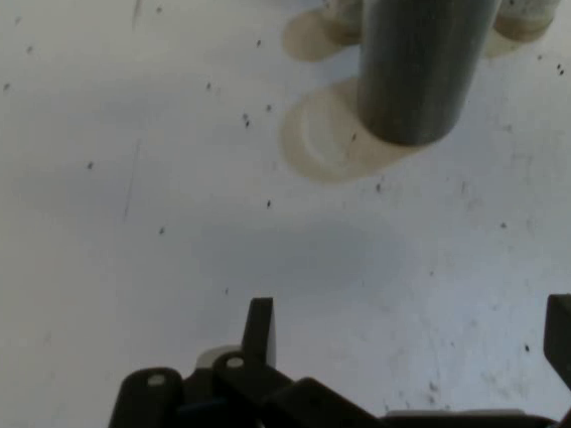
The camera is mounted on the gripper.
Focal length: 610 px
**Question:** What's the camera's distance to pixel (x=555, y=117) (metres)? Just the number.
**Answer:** 0.374

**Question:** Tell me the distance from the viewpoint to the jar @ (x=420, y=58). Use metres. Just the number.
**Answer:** 0.300

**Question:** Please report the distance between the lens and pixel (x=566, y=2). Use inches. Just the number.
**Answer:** 15.9

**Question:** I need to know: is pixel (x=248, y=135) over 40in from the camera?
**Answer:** no

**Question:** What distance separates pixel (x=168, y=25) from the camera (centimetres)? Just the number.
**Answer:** 42.6

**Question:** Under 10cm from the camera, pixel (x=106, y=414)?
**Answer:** no

